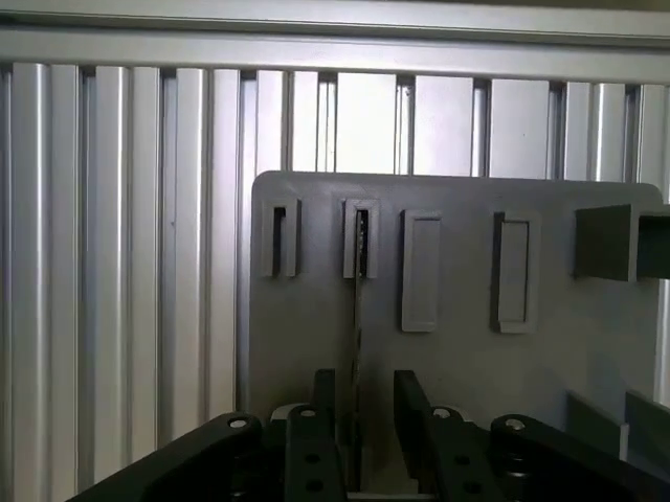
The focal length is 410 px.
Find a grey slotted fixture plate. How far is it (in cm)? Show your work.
Location: (584, 340)
Opposite edges: (250, 318), (656, 332)
Span in pixels = sqrt((656 - 250)**2 + (332 - 318)**2) = 406 px
Real span ~ 20.7 cm
Distance from the camera = focal length * real span / span in pixels = 410 * 20.7 / 406 = 20.9 cm
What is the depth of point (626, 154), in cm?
21.4
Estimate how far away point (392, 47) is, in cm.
20.9
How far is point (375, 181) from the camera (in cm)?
20.2
